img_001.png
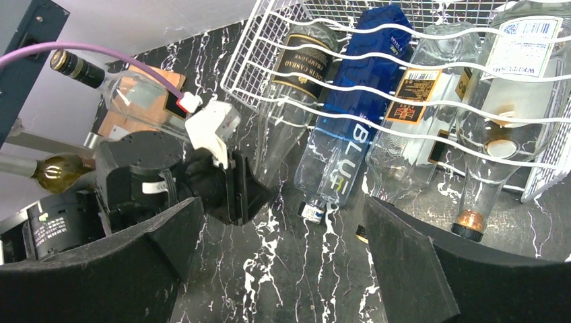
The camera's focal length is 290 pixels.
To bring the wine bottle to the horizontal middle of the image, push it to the right.
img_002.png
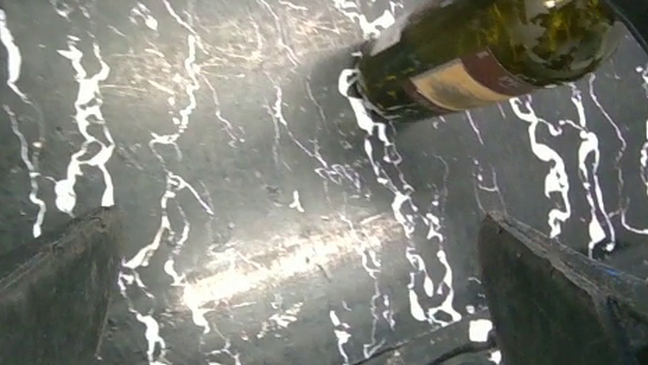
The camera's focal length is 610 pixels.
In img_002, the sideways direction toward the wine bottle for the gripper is right.
